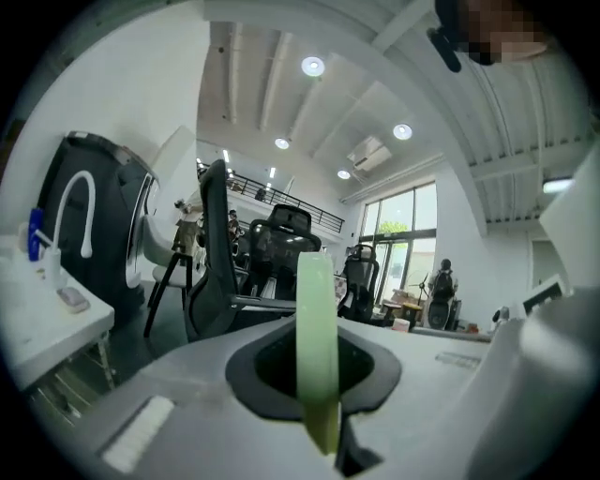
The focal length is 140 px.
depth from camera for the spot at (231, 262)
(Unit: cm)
31.6 centimeters.
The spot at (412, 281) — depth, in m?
3.353 meters.
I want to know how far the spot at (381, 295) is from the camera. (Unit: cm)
422.8 centimeters.
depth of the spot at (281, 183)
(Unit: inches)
240.6 inches.
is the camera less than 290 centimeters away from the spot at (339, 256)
No.
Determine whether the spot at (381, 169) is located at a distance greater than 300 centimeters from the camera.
Yes.
